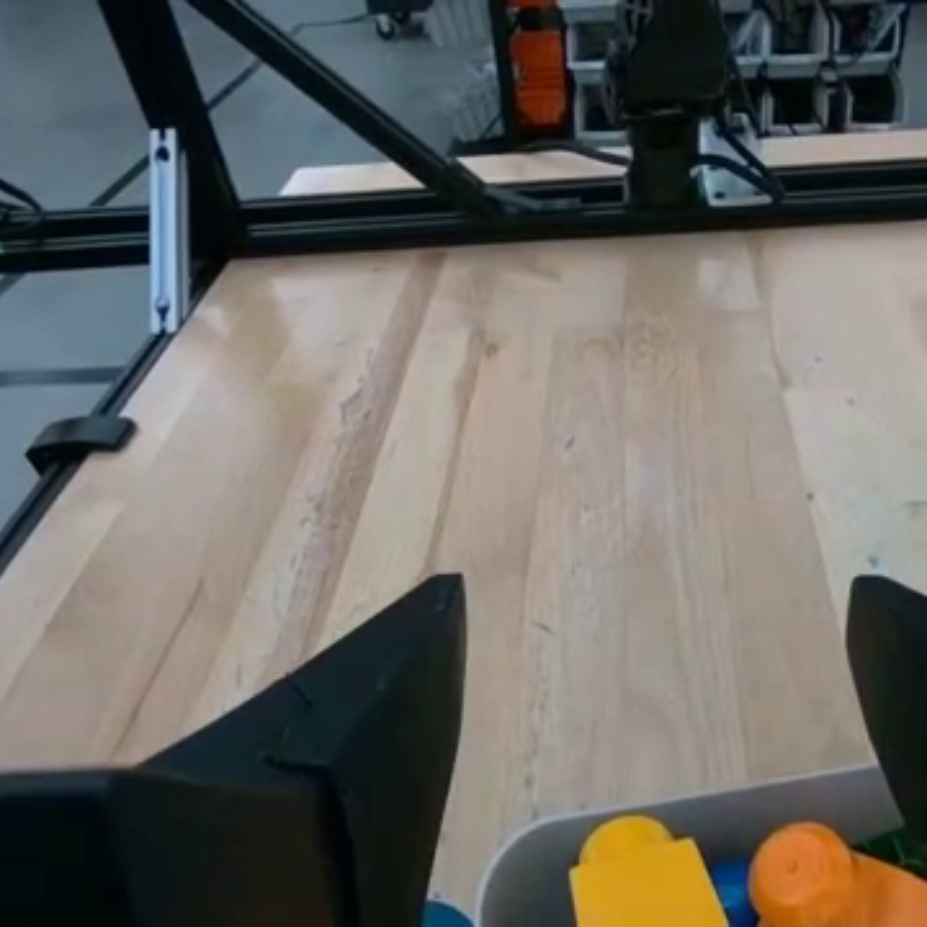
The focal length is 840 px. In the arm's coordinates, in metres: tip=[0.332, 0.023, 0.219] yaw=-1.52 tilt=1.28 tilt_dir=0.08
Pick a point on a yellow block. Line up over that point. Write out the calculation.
Yellow block: pixel (639, 889)
Spot straight below the gripper: below the image
Error right in the image ≈ -0.008 m
Error up in the image ≈ 0.017 m
Image right, in the arm's axes = (cos(yaw), sin(yaw)) = (cos(-1.52), sin(-1.52)) = (0.051, -0.999)
Image up, in the arm's axes = (-sin(yaw), cos(yaw)) = (0.999, 0.051)
Move = error right * image right + error up * image up = -0.008 * (0.051, -0.999) + 0.017 * (0.999, 0.051) = (0.017, 0.009) m
New position = tip + move = (0.332, 0.023) + (0.017, 0.009) = (0.349, 0.032) m
Length of the move = sqrt(0.017^2 + 0.009^2) = 0.019 m
Already lined up (within 0.02 m)? 0.019 < 0.02, so yes
